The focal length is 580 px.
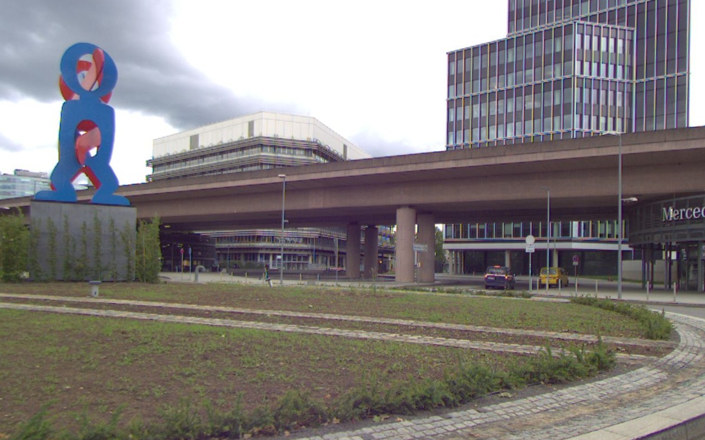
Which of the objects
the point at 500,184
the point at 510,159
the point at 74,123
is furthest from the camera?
the point at 500,184

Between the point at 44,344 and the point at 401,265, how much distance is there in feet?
177

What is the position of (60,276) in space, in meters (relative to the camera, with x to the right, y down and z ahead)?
(-8.59, 1.60, 16.70)

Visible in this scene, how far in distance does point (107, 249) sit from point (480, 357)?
14028 millimetres

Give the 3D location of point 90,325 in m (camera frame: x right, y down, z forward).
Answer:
(-3.75, 1.45, 8.12)

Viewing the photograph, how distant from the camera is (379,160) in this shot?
187ft

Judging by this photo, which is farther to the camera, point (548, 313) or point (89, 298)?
point (548, 313)

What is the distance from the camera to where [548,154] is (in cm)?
4876

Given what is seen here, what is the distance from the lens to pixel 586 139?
155 feet

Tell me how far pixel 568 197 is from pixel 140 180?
54.1 m

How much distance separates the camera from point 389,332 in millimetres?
8927

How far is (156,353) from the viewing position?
6.48m

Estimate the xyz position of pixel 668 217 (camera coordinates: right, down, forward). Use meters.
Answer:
(25.21, -0.13, 47.16)

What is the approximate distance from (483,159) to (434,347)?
4546 cm

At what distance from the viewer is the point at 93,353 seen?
6330mm

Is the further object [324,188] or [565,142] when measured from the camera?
[324,188]

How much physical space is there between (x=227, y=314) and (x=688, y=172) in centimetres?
4696

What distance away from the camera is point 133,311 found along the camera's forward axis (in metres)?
9.79

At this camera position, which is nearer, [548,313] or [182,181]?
[548,313]

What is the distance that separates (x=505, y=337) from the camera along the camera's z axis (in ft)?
29.8

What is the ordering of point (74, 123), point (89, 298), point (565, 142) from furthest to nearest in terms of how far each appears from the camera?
point (565, 142)
point (74, 123)
point (89, 298)

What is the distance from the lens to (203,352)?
6707 mm

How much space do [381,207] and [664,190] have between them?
29262mm
